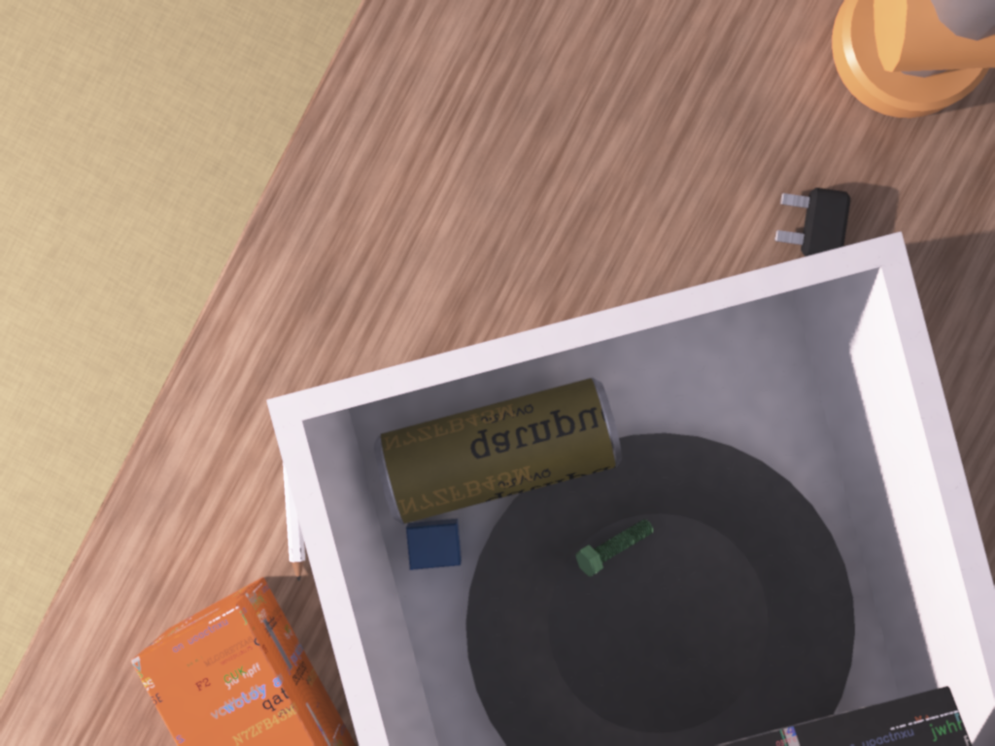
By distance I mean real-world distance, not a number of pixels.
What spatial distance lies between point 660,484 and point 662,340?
0.086 m

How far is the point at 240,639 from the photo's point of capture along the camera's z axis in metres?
0.839

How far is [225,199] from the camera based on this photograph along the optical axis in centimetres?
187.1

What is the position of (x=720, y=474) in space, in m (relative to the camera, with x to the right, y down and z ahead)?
(0.131, 0.060, 0.919)

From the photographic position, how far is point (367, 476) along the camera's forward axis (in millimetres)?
932

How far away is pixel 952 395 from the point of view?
36.80 inches

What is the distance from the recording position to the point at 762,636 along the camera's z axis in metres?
0.930

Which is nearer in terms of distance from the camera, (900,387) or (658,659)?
(900,387)

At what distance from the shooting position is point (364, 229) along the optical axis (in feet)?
3.061

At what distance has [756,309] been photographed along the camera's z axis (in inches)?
36.64

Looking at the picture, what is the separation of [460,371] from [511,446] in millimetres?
158

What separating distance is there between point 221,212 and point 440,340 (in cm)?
99.9

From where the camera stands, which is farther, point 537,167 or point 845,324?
point 537,167

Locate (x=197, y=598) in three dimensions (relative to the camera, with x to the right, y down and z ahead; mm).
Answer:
(-180, 135, 936)

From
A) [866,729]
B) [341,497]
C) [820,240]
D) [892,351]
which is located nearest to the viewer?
[866,729]

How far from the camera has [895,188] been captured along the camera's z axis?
93.3cm

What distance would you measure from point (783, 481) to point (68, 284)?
1.188 m

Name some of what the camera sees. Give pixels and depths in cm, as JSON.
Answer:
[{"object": "bolt", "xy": [611, 547], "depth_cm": 90.7}, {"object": "block", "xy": [433, 544], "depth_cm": 90.6}]
